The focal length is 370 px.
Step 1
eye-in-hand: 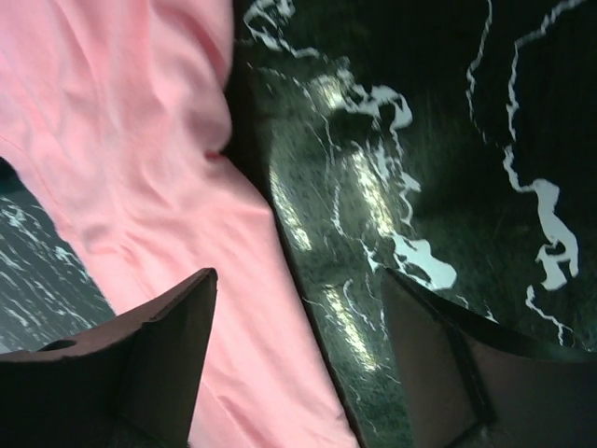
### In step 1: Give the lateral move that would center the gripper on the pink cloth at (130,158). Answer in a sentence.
The left/right displacement of the pink cloth at (130,158) relative to the tool tip is 0.083 m left.

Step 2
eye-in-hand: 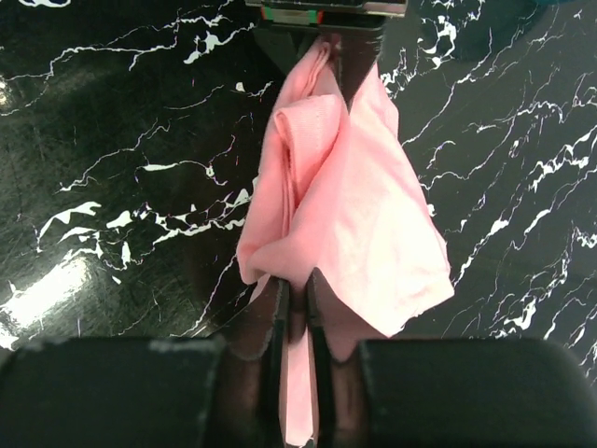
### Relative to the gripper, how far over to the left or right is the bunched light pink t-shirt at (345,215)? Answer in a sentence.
The sideways correction needed to align the end effector with the bunched light pink t-shirt at (345,215) is 0.030 m right.

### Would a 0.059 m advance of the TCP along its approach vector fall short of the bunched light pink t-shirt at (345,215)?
Yes.

